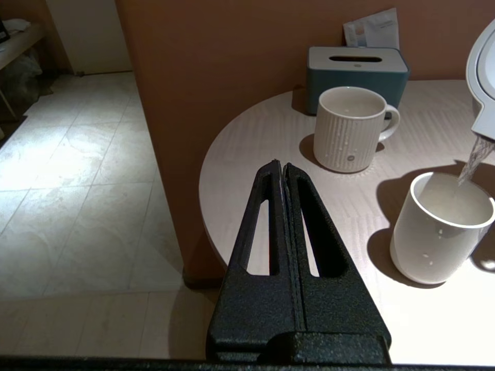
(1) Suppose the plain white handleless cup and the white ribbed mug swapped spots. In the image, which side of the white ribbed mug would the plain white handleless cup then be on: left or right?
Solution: left
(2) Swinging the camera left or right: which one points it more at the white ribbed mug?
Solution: right
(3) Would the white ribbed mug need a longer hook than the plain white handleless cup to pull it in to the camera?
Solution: yes
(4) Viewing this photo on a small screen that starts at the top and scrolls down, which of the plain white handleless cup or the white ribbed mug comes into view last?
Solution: the plain white handleless cup
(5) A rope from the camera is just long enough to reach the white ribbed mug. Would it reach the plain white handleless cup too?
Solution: yes
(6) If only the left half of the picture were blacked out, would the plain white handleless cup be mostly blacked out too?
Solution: no
